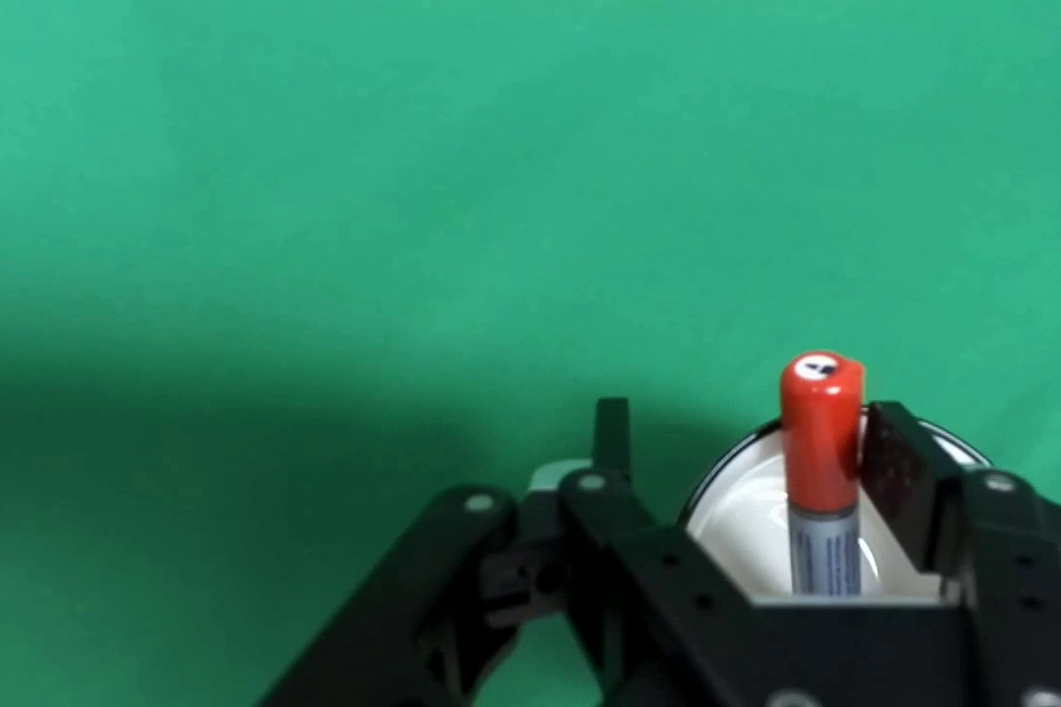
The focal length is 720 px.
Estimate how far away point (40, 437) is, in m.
0.249
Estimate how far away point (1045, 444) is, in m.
0.267
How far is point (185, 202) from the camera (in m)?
0.275
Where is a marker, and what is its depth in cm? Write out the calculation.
Position in the image: (823, 433)
Opposite edges: (785, 474), (857, 474)
Size in pixels = 857 - 785 = 72 px
Actual size: about 1.6 cm
Distance from the camera = focal length * actual size / size in pixels = 720 * 1.6 / 72 = 16.0 cm
